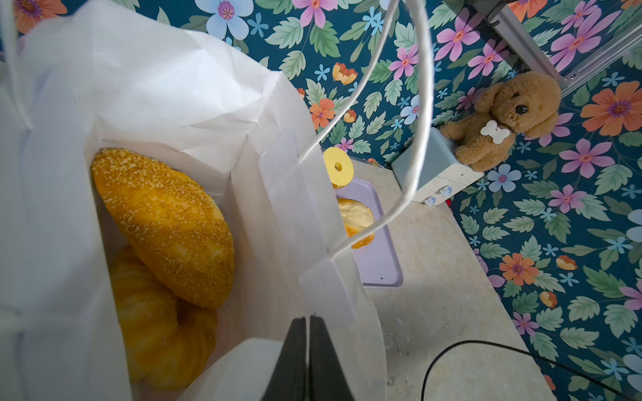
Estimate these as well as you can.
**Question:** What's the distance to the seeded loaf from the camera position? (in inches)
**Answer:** 7.1

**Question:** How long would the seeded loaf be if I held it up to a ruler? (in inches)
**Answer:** 5.9

